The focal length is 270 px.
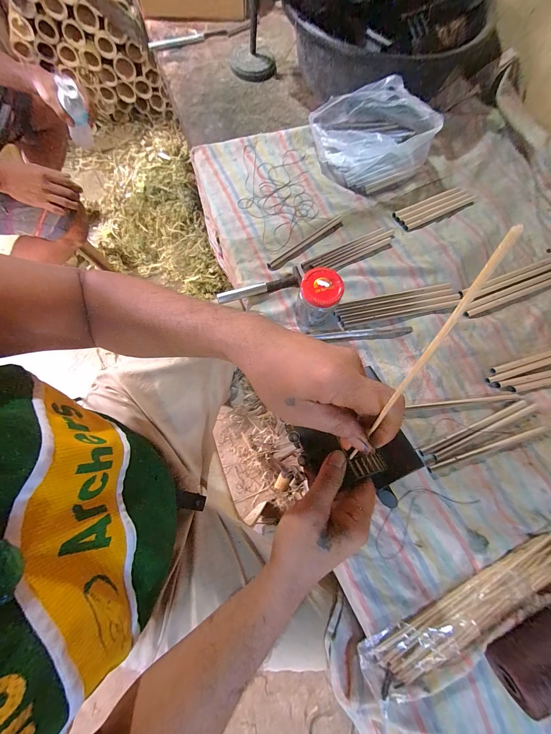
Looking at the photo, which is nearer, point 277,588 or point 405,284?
point 277,588

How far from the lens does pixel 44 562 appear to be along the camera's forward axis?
0.196 m

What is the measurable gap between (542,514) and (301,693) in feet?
2.478

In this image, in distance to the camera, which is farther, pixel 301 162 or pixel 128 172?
pixel 128 172

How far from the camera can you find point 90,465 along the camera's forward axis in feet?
0.788

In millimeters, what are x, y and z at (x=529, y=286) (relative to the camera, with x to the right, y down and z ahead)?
(484, -153, 519)

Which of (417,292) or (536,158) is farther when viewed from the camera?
(536,158)

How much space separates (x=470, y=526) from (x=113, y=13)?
5.291ft

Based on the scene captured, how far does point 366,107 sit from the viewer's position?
0.542 metres

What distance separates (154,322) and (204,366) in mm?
257

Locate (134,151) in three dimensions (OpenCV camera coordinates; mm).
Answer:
(-574, -877, 1106)

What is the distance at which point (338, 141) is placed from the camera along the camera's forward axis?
55.1 centimetres

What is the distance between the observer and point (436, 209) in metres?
0.569

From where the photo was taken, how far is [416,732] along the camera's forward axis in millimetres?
334

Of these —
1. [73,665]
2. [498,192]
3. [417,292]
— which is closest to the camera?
[73,665]

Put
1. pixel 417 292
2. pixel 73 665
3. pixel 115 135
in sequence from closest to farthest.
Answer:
pixel 73 665, pixel 417 292, pixel 115 135

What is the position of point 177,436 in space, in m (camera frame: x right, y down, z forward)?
(-0.178, 0.126, 0.493)

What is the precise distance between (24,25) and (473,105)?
144.4 centimetres

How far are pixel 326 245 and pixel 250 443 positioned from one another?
2.211ft

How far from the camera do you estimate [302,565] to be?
22.9 centimetres

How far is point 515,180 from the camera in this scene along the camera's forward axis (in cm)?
58.8

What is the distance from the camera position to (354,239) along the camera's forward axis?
1.769ft

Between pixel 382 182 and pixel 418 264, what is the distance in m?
0.203
